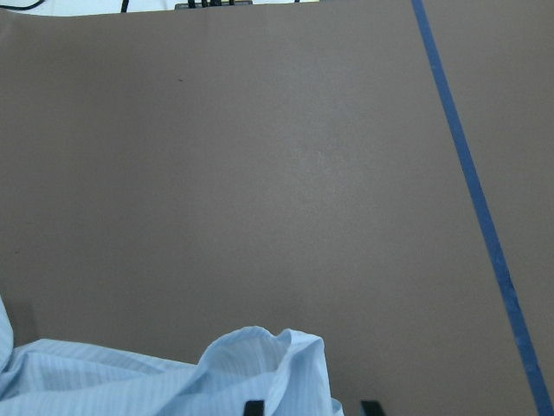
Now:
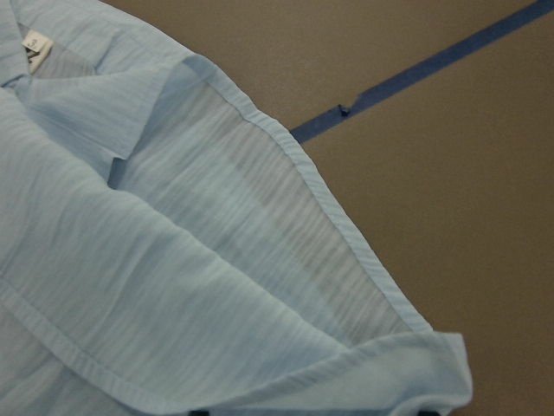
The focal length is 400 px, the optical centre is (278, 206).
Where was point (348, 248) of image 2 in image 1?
out of view
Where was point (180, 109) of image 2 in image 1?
out of view
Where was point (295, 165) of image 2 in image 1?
out of view
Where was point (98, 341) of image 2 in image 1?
out of view
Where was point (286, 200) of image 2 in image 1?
out of view
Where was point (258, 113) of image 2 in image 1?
out of view
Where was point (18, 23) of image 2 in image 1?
out of view
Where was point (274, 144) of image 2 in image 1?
out of view
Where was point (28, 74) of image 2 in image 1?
out of view
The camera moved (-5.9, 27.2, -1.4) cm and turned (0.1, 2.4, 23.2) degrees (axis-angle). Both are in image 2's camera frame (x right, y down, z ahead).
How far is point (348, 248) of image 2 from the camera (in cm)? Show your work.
Same point in image 1: out of view, so can't triangulate
Estimated depth ≈ 18.0 cm
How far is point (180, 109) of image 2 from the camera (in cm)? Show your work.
Same point in image 1: out of view, so can't triangulate
Estimated depth ≈ 21.6 cm
